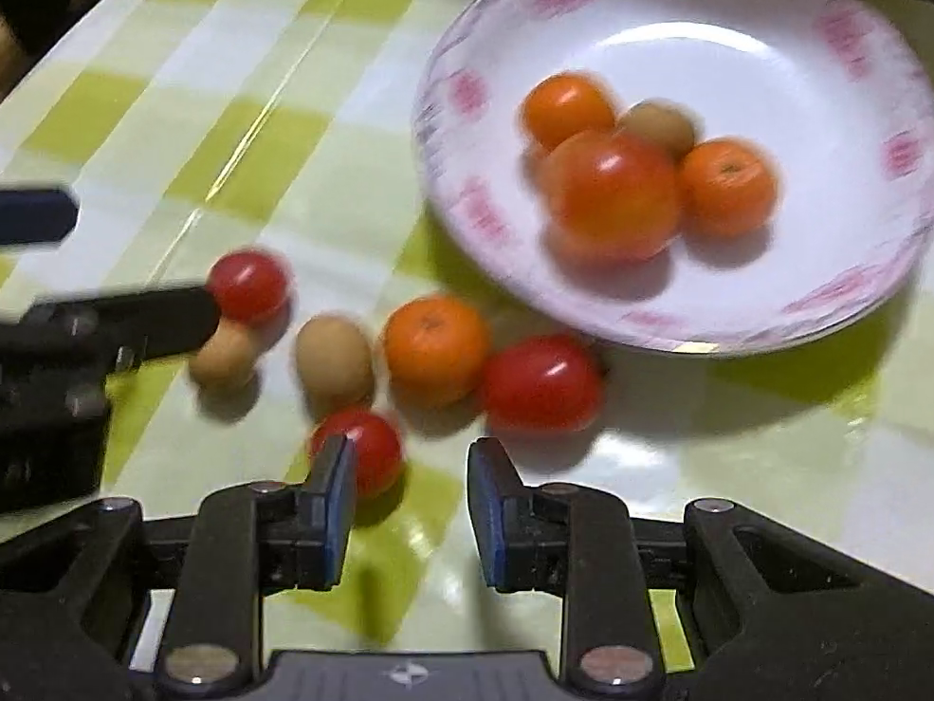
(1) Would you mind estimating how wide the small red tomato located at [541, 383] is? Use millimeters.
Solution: 35 mm
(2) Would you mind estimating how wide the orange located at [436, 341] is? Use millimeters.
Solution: 32 mm
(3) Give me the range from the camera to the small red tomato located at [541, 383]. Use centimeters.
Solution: 19.5 cm
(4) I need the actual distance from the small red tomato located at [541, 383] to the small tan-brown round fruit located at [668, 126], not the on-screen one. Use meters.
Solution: 0.097 m
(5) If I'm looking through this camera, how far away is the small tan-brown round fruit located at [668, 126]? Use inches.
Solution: 8.6 in
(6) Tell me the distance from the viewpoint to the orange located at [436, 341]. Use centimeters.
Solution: 20.8 cm
